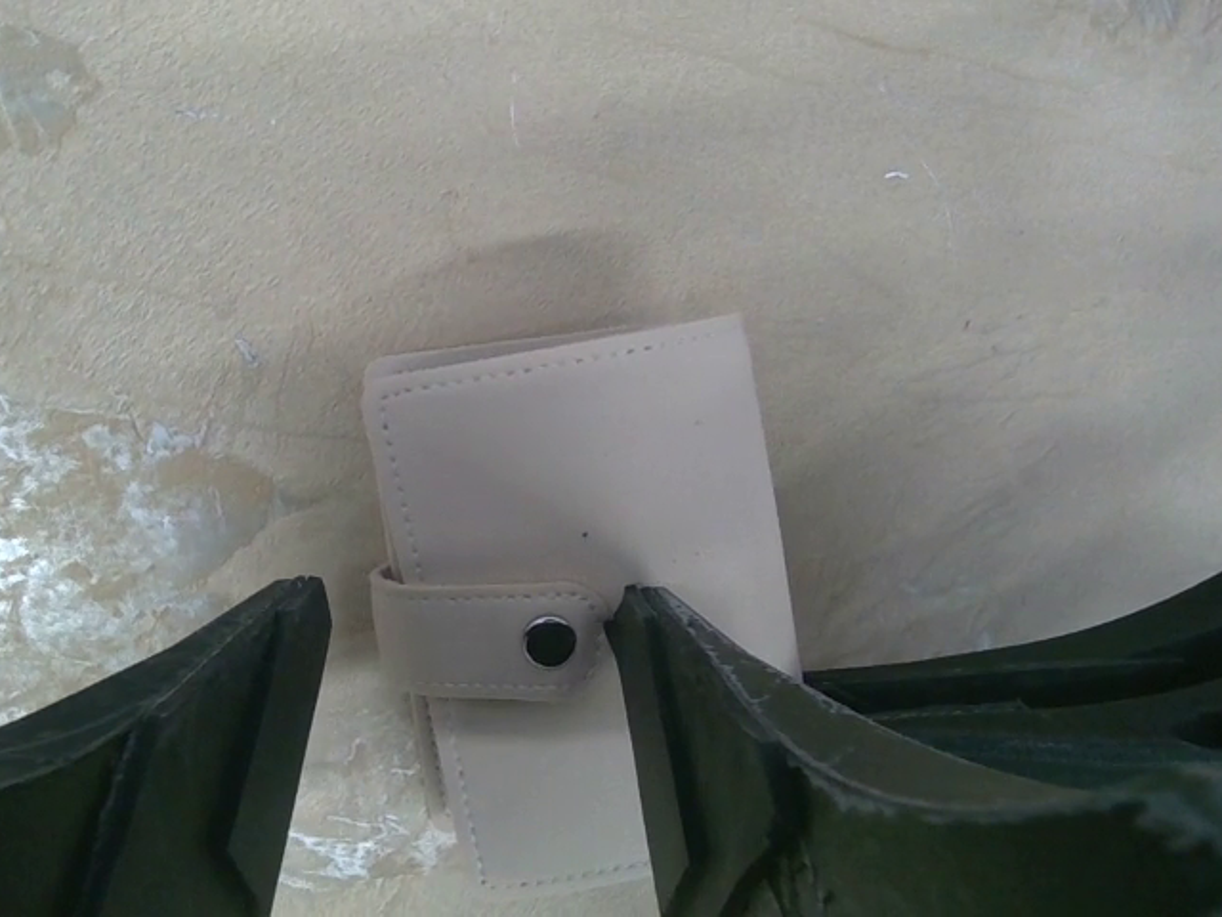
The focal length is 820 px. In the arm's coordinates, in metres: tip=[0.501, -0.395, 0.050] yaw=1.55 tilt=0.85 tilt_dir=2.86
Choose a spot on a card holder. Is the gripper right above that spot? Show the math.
Card holder: pixel (571, 469)
Going straight down, the gripper lands at: (470, 600)
Offset right in the picture ≈ 0.016 m
Offset up in the picture ≈ 0.024 m
Picture right, in the arm's axes = (cos(yaw), sin(yaw)) = (cos(1.55), sin(1.55)) = (0.021, 1.000)
Picture up, in the arm's axes = (-sin(yaw), cos(yaw)) = (-1.000, 0.021)
Move = offset right × picture right + offset up × picture up = 0.016 × (0.021, 1.000) + 0.024 × (-1.000, 0.021) = (-0.024, 0.017) m
Goal = tip + move = (0.501, -0.395) + (-0.024, 0.017) = (0.477, -0.378) m
Distance to move = √((-0.024)² + 0.017²) = 0.029 m
Lined up (within 0.02 m)? 0.029 ≥ 0.02, so no
